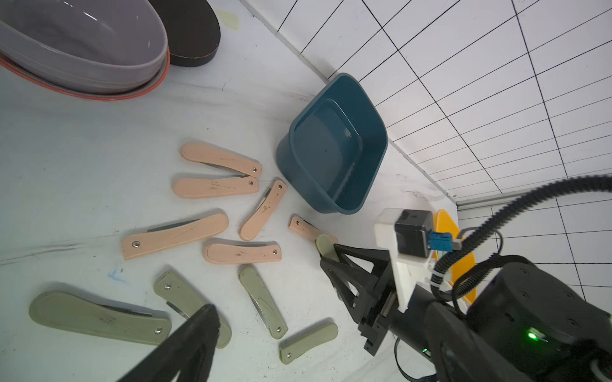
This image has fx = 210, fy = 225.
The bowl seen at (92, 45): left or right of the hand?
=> Left.
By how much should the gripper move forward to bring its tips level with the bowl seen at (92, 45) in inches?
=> 6.8 inches.
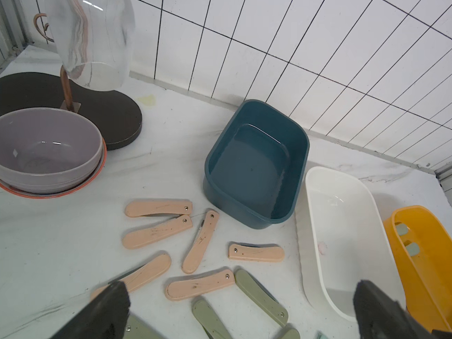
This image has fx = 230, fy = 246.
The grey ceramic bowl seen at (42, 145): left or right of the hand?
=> Left.
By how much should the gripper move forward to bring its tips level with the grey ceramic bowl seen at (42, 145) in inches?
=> 8.8 inches.
